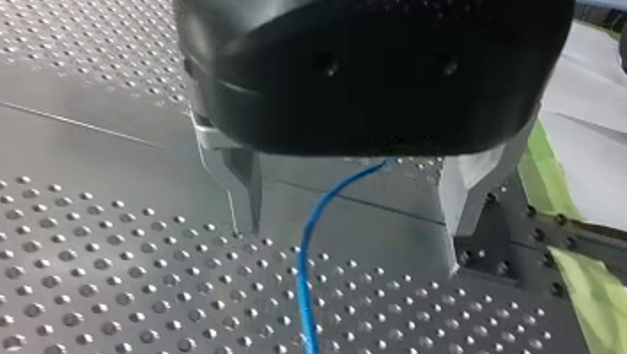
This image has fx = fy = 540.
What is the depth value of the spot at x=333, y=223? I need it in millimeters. ~392 mm
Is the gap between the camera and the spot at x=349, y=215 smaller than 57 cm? yes
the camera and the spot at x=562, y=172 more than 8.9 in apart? yes
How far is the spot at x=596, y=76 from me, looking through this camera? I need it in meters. ~0.851 m
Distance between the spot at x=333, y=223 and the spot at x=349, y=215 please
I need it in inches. ~0.7 in
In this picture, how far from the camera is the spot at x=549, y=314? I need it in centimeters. ~38.0 cm
